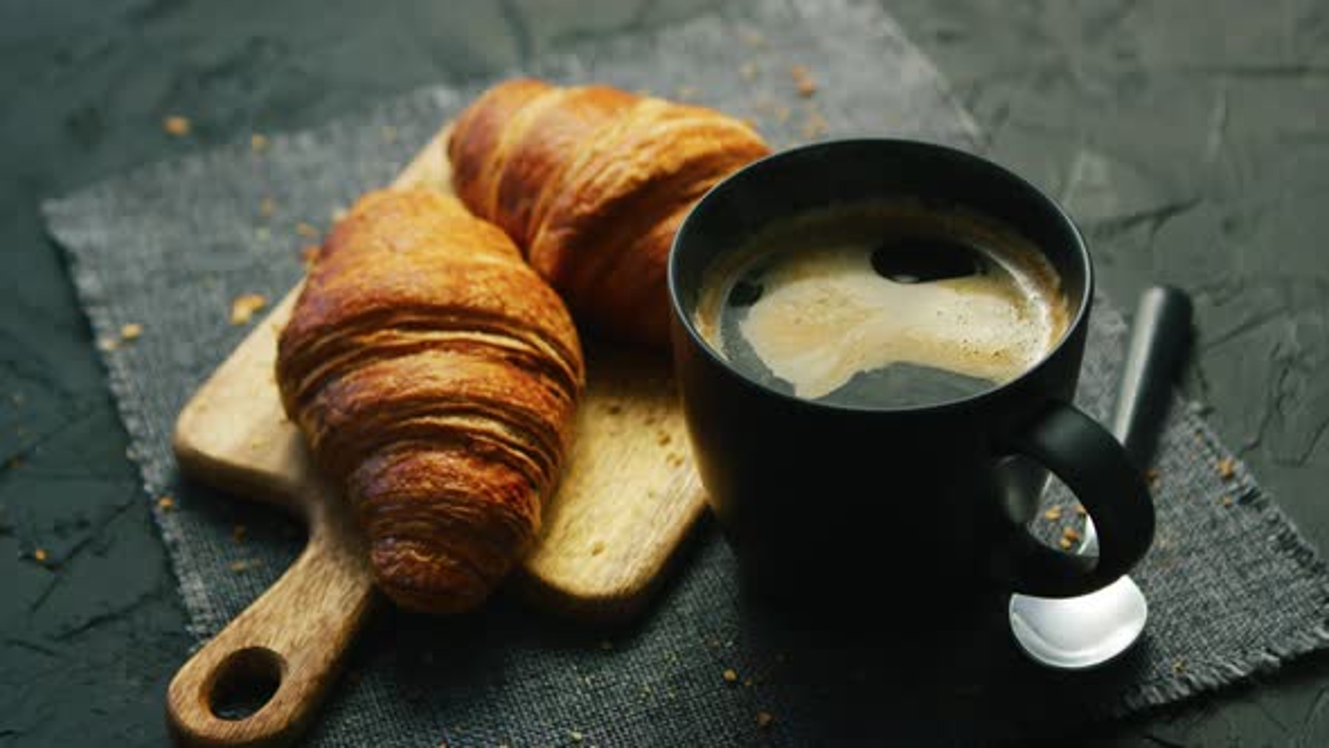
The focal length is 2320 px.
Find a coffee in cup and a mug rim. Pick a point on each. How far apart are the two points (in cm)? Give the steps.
Coffee in cup: pixel (884, 303), depth ≈ 50.1 cm
Mug rim: pixel (908, 147), depth ≈ 51.2 cm
Offset in the image plane ≈ 3.5 cm
Depth offset = 51.2 - 50.1 = 1.1 cm
Distance = sqrt(offset in the image plane^2 + depth offset^2) = sqrt(3.5^2 + 1.1^2) = 3.7 cm
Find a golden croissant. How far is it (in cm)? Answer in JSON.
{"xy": [431, 393], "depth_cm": 51.6}
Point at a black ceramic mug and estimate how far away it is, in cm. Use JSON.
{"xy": [899, 456], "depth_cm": 45.7}
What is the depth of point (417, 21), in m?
0.73
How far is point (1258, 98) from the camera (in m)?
0.66
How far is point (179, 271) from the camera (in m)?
0.62
